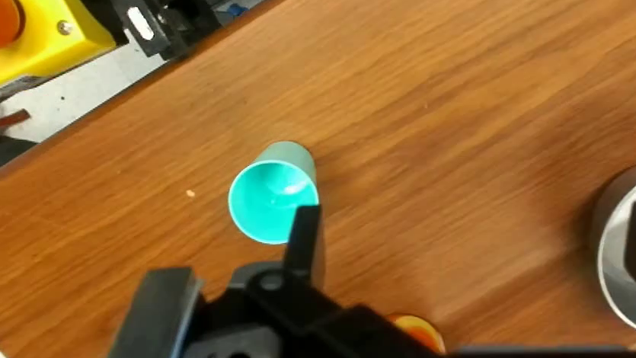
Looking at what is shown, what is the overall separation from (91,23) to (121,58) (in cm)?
78.4

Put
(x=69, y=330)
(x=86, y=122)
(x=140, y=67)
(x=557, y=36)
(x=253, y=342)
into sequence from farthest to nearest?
1. (x=140, y=67)
2. (x=69, y=330)
3. (x=86, y=122)
4. (x=557, y=36)
5. (x=253, y=342)

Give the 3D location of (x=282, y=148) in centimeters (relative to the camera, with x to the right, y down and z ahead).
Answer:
(-2.1, -1.9, 34.3)

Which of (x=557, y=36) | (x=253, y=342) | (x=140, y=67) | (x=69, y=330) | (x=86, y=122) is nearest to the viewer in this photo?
(x=253, y=342)

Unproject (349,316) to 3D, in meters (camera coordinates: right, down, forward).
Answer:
(0.006, 0.024, 0.097)

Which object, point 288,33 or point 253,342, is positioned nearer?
point 253,342

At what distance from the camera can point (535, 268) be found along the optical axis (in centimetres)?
38.9

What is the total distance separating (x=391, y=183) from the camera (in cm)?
37.8

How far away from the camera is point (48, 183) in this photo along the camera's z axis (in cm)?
38.7

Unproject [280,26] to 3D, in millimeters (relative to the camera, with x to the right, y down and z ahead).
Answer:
(-22, -93, 344)

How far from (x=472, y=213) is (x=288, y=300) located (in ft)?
0.964

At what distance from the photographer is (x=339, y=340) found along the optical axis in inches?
3.55

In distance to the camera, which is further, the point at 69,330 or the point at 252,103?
the point at 69,330

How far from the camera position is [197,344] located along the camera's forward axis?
0.105 m

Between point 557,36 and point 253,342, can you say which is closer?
point 253,342

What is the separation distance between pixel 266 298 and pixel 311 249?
2.3 cm

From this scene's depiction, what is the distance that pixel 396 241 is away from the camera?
1.280ft

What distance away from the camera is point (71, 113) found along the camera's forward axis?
1.113 meters

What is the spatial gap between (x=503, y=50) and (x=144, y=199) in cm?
25.4

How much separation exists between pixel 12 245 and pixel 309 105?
0.733ft

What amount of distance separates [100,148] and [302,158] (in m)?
0.135

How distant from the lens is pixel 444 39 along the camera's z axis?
0.341 meters

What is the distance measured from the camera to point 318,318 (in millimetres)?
100
